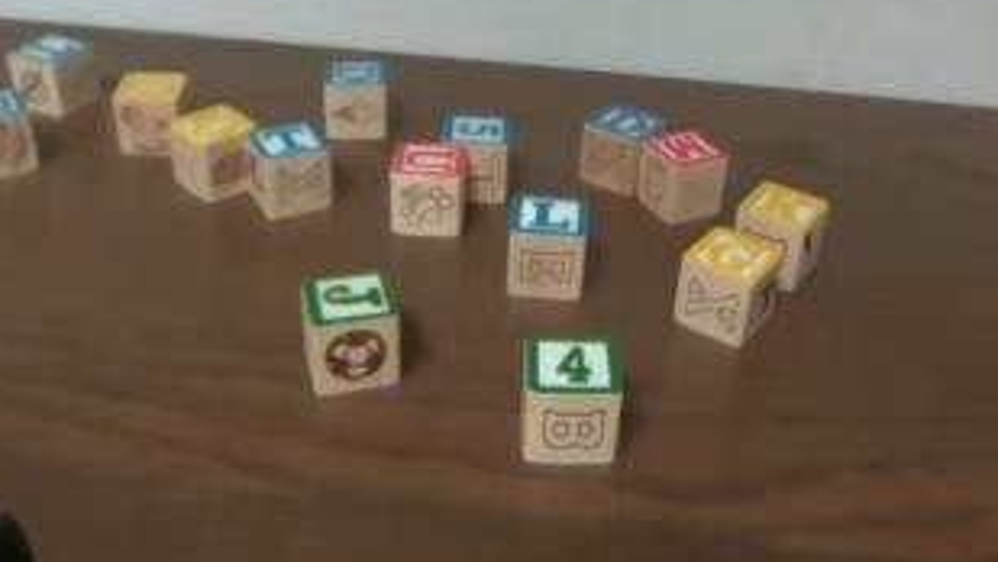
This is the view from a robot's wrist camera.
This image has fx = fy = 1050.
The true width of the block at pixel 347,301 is 3.1 cm.
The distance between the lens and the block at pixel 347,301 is 36.0 cm.
